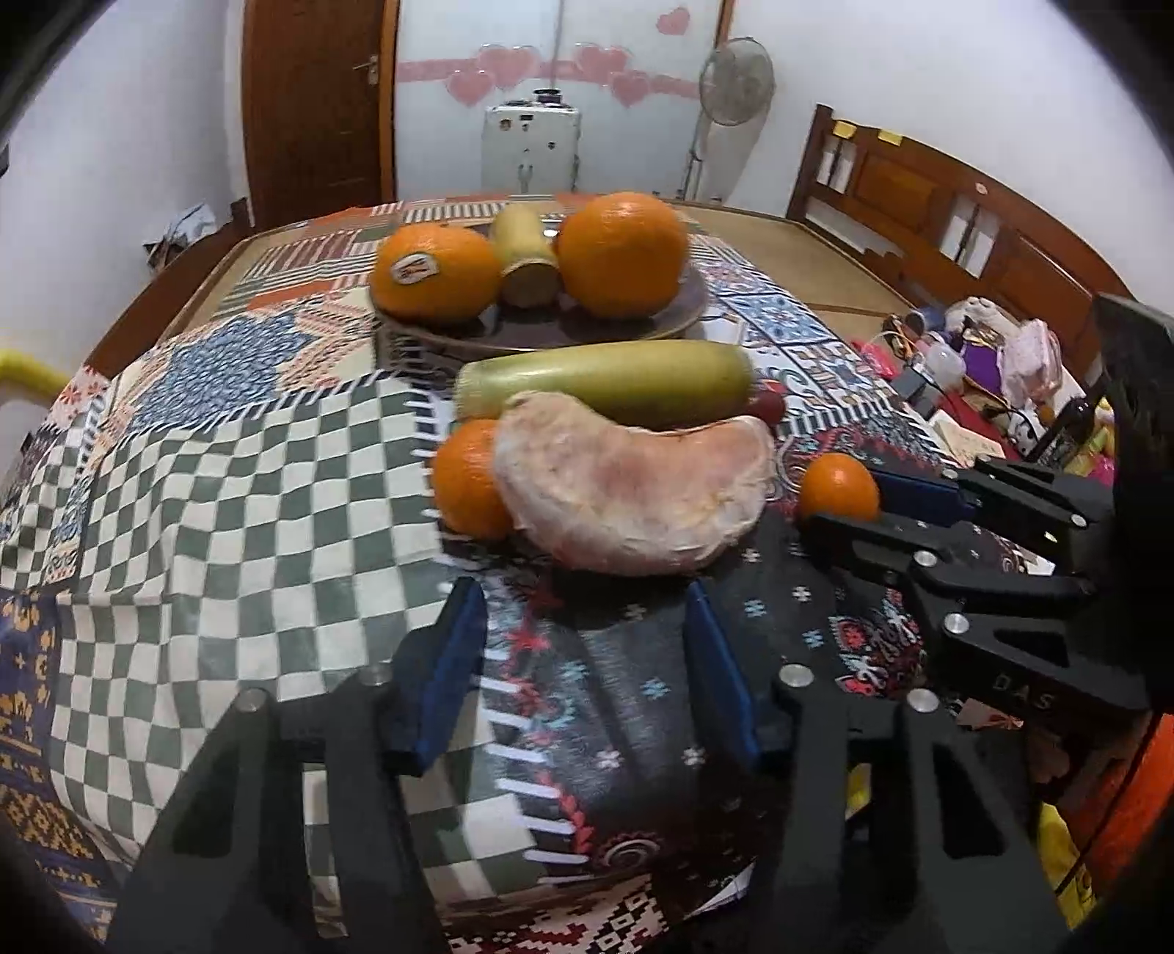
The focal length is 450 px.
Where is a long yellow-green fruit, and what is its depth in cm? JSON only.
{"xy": [637, 382], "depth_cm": 15.4}
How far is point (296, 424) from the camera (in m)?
0.170
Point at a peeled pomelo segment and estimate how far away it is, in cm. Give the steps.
Position in the image: (613, 498)
Edge pixels: (619, 575), (637, 427)
Size in the image = √((637 − 619)² + (575 − 427)²) = 149 px
True size ≈ 4.2 cm
Distance = focal length × true size / size in the image = 450 × 4.2 / 149 = 12.7 cm
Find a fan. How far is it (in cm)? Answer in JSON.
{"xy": [723, 100], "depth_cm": 122.4}
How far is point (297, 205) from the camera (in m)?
1.834
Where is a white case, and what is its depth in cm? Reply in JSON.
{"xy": [527, 140], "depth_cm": 133.2}
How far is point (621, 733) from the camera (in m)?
0.101
